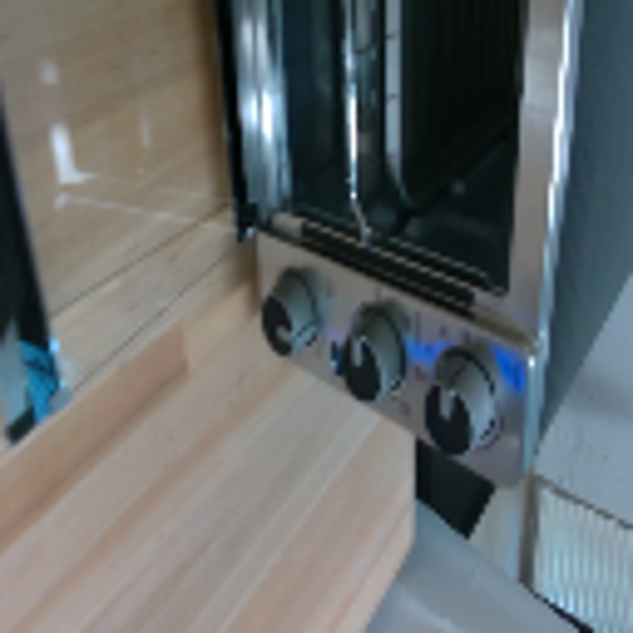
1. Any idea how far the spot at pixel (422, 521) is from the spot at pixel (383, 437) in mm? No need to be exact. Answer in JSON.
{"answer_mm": 261}
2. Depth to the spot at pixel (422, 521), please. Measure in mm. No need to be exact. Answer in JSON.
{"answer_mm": 903}
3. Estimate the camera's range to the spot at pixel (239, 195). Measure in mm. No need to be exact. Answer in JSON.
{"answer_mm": 417}
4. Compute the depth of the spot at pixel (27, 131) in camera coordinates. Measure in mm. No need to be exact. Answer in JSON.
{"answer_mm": 309}
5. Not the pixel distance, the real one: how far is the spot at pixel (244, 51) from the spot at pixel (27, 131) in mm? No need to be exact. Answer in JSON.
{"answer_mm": 139}
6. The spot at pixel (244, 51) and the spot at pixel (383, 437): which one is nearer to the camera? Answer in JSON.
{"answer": "spot at pixel (244, 51)"}
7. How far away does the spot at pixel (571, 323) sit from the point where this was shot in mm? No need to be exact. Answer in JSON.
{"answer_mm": 359}
